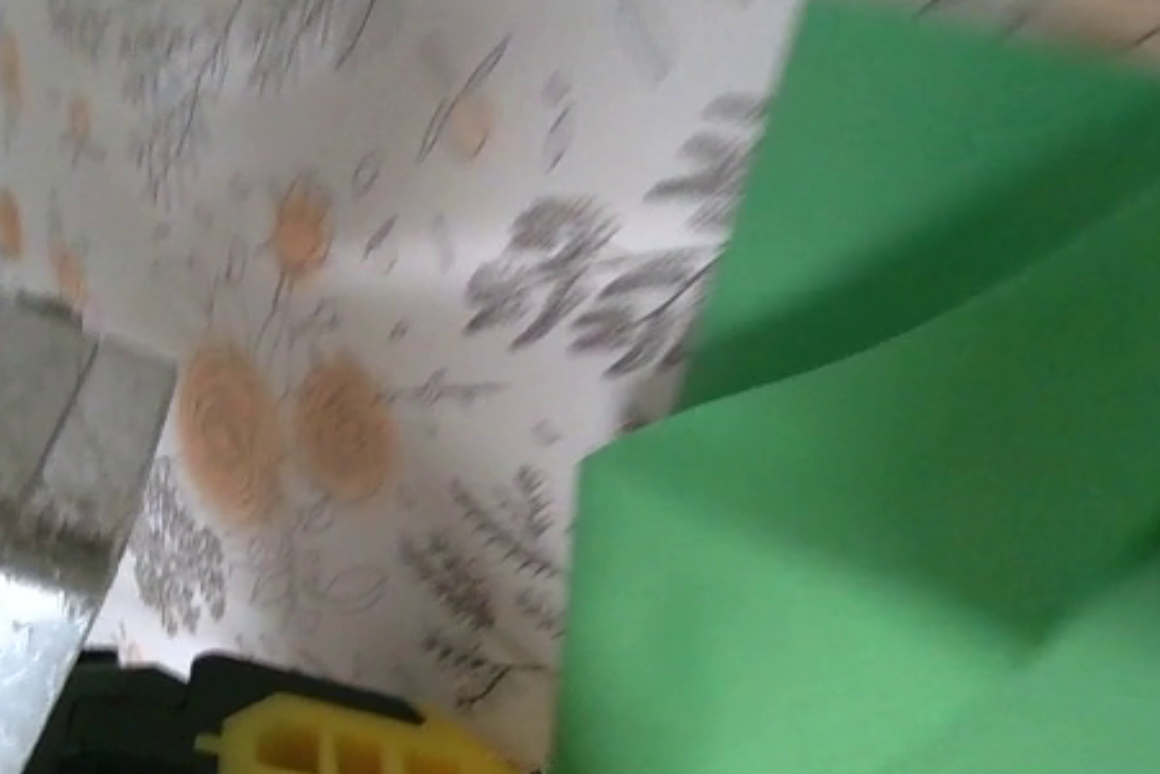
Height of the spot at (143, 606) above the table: 0.0 inches
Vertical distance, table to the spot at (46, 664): 3.2 inches
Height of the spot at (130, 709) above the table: 2.2 inches
